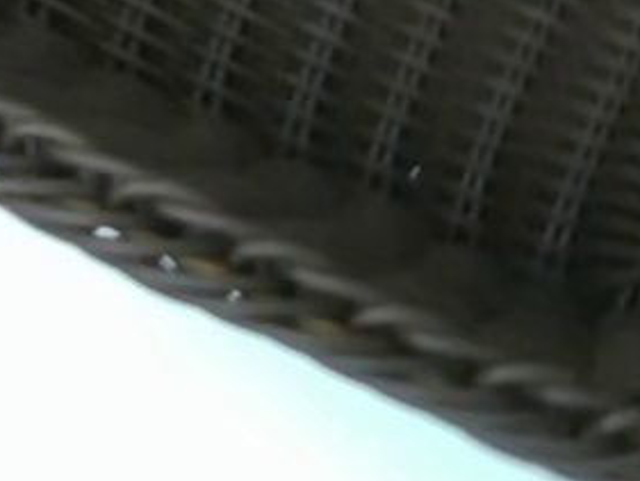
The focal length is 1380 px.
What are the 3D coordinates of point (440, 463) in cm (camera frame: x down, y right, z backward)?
(4.8, 2.6, -29.6)

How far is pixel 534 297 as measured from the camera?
0.905 ft

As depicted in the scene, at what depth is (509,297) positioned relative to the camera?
0.855 ft

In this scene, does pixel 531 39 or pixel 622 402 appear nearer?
pixel 622 402

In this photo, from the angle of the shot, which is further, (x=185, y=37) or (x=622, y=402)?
(x=185, y=37)

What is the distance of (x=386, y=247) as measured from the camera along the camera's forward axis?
10.12 inches

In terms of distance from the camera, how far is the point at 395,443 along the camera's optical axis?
0.979 ft

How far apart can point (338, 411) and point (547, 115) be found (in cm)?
7.9

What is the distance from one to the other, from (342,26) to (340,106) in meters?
0.017

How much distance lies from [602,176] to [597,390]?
103mm

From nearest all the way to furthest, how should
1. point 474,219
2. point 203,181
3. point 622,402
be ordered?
point 622,402
point 203,181
point 474,219

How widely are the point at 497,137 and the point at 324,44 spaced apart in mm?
44

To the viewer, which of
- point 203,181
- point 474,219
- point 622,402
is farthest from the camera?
point 474,219

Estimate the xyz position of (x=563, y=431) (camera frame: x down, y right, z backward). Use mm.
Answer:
(28, 35, -198)

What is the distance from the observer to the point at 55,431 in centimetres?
31.2

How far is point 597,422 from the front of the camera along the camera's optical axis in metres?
0.197

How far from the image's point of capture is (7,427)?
0.314 m

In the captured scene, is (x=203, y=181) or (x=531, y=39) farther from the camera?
(x=531, y=39)

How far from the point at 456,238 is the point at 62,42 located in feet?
0.321

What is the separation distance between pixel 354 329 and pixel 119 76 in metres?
0.126

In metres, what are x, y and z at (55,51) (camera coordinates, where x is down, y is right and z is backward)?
(-0.040, -0.056, -0.315)

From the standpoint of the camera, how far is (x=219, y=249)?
0.213 metres

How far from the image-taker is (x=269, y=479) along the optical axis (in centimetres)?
30.3
